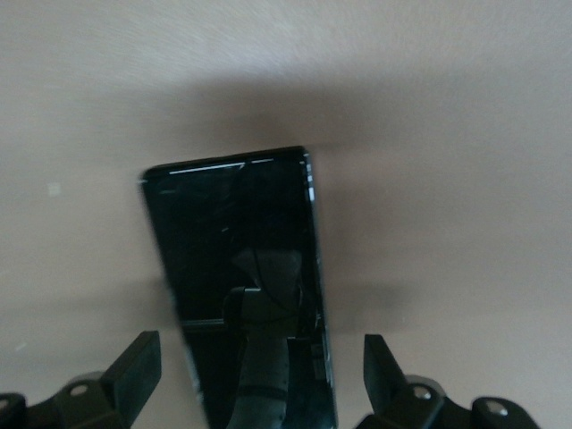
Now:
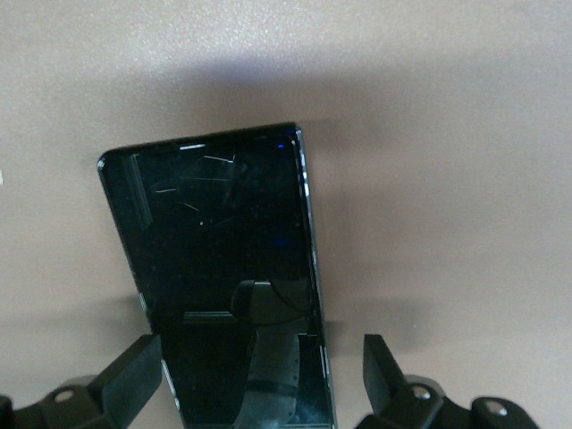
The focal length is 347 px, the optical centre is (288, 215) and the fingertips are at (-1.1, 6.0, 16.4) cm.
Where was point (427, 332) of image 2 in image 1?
[417, 313]
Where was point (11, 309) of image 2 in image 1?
[46, 292]
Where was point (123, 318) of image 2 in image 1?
[147, 299]
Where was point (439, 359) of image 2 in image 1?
[427, 338]
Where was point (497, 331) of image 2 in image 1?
[484, 311]
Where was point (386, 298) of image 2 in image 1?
[377, 282]
